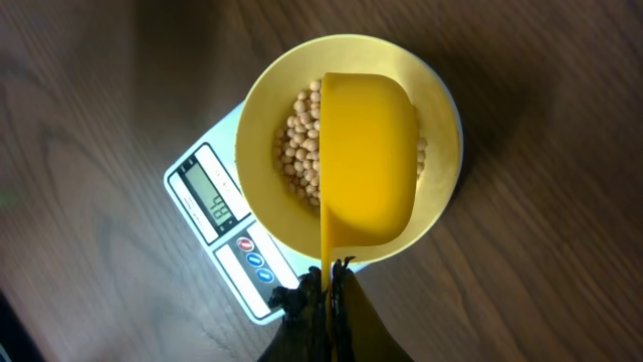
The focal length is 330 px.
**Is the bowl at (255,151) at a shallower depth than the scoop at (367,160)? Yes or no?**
no

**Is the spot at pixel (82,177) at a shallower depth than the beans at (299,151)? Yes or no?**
no

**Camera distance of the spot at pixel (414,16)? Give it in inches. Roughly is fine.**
About 9 in.

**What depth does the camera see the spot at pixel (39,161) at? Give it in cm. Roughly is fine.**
It's 32 cm away.

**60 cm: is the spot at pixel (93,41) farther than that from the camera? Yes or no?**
no

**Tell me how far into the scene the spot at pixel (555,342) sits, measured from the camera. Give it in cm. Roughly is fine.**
Approximately 23 cm.

